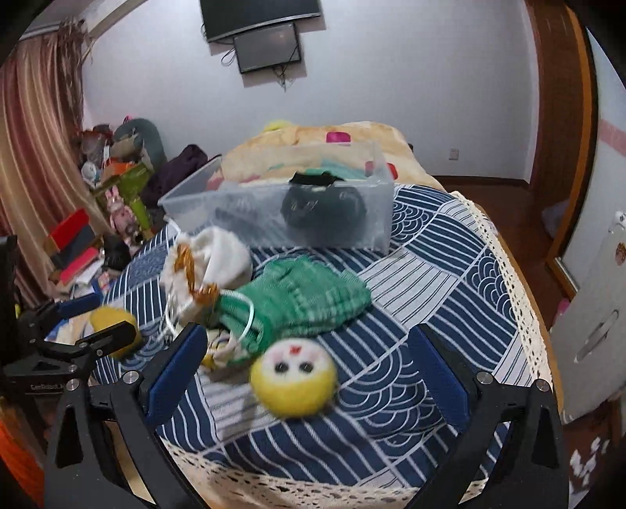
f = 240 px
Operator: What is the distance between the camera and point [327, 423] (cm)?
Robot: 11.4
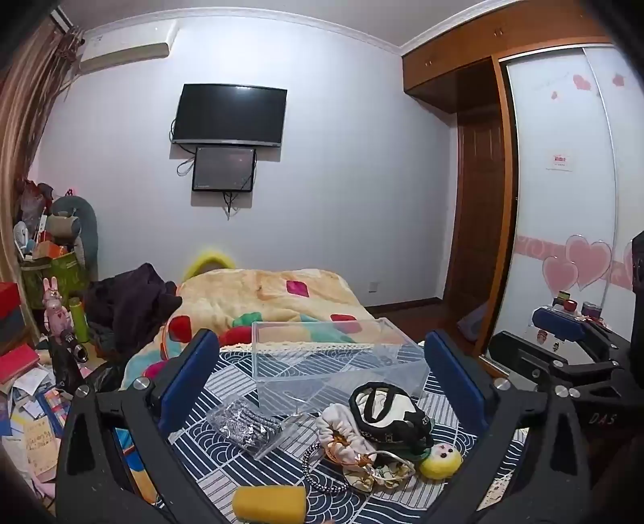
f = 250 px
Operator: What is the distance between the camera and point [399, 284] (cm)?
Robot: 217.0
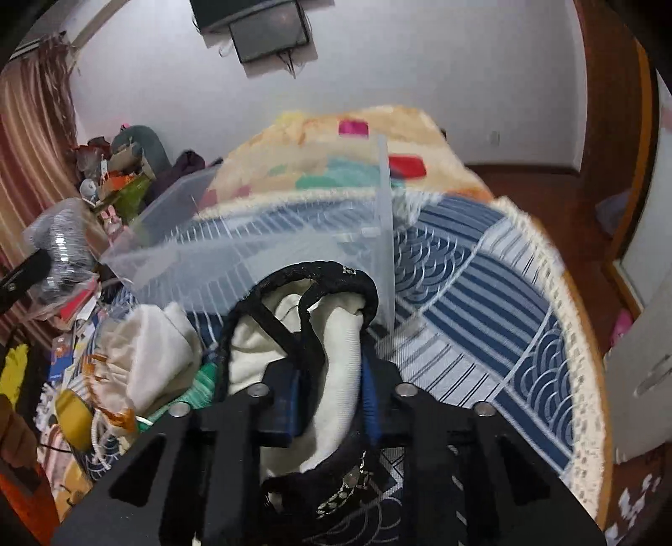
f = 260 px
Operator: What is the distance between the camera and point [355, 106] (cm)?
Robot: 121.0
